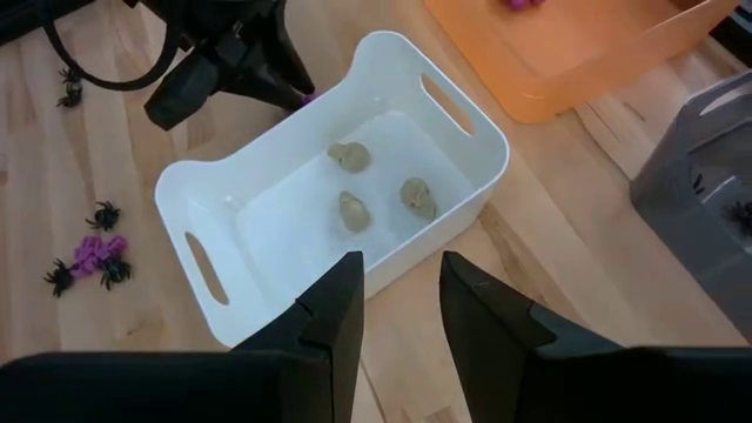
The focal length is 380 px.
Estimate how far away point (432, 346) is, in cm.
25.6
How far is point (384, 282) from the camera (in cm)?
26.3
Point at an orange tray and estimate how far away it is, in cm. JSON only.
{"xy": [552, 53], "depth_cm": 32.2}
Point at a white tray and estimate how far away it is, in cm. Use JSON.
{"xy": [254, 200], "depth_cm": 31.7}
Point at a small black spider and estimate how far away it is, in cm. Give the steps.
Location: (108, 213)
Endpoints: (97, 228), (111, 204)
Size in the image = √((111 − 97)² + (228 − 204)²) = 28 px
Actual size ≈ 2.4 cm
Depth = focal length × actual size / size in the image = 380 × 2.4 / 28 = 32.6 cm
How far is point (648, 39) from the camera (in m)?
0.25
